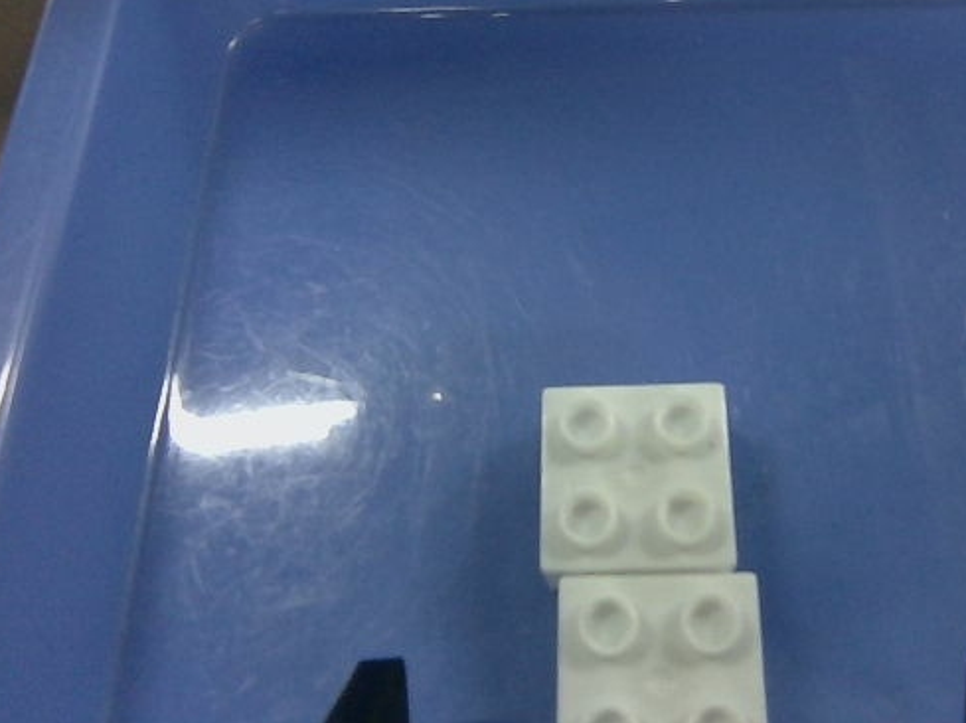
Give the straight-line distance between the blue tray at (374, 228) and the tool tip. The straight-line distance between the gripper tips and the blue tray at (374, 228) is 4.3 inches.
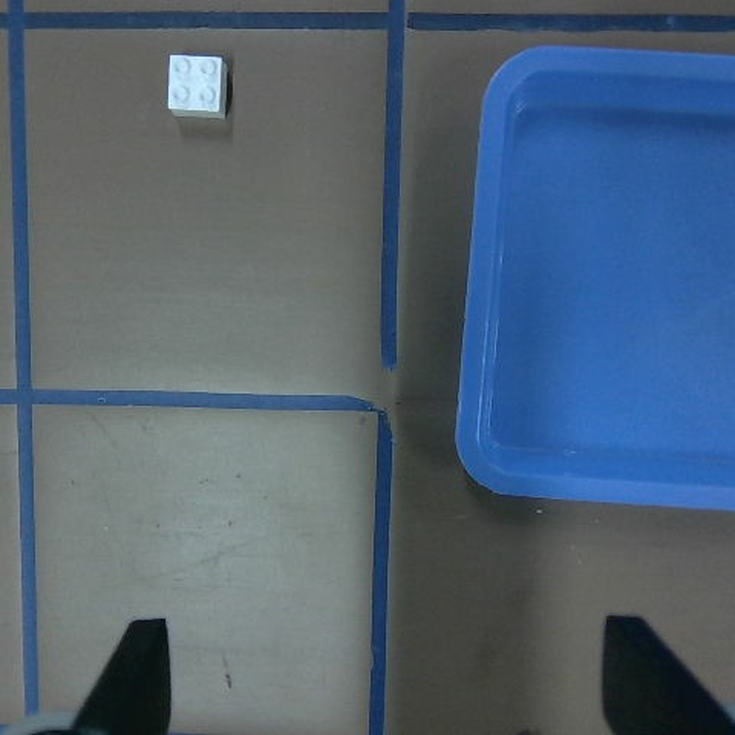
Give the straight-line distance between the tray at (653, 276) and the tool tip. The straight-line distance between the gripper tips and the tray at (653, 276) is 14.4 inches.
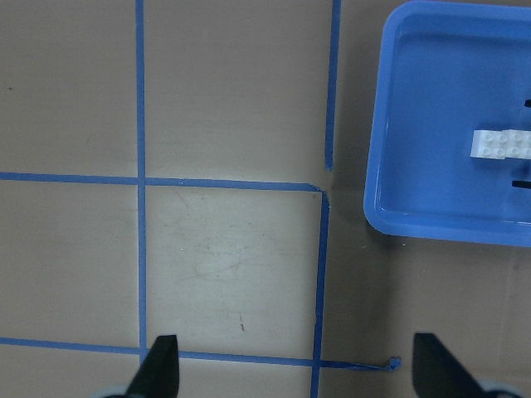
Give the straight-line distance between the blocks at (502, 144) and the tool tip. The straight-line distance between the gripper tips and the blocks at (502, 144) is 16.2 inches.
